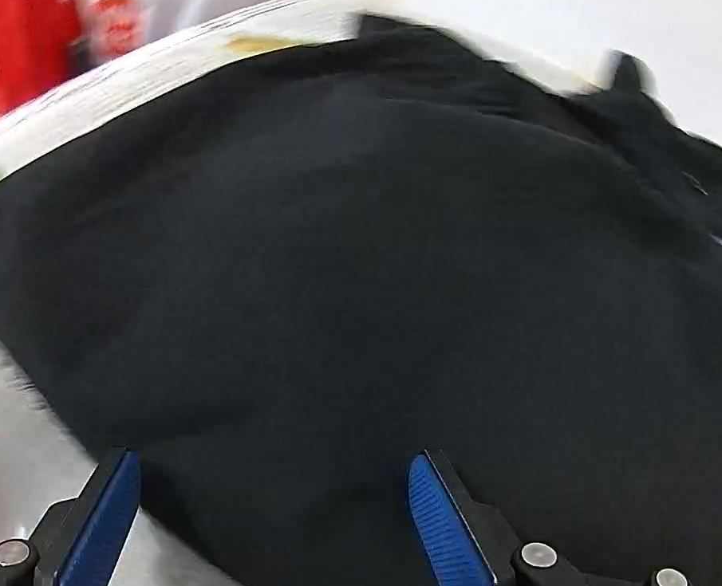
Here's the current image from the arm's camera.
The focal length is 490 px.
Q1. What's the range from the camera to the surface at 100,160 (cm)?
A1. 15.2

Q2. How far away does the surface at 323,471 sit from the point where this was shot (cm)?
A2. 11.2

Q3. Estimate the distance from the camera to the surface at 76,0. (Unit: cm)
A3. 48.8

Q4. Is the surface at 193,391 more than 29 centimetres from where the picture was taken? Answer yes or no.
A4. No.

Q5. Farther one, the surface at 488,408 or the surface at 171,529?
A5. surface at 488,408

